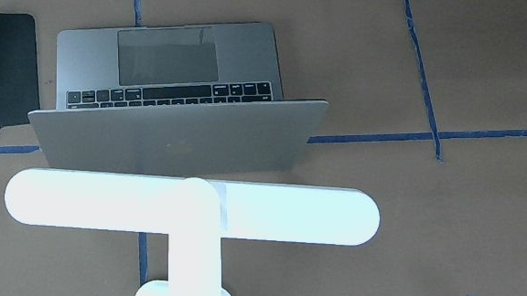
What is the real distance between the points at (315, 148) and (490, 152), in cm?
24.1
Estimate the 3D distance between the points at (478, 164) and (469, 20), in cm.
22.1
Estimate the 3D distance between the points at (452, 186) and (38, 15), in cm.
61.2
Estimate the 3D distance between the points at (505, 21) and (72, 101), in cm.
64.2
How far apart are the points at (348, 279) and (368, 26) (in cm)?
35.9
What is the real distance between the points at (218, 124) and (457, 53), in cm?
44.6
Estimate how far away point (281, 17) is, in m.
0.925
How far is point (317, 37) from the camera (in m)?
0.916
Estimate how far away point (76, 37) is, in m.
0.892
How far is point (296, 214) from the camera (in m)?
0.464
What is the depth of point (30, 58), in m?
0.879
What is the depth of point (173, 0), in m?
0.925
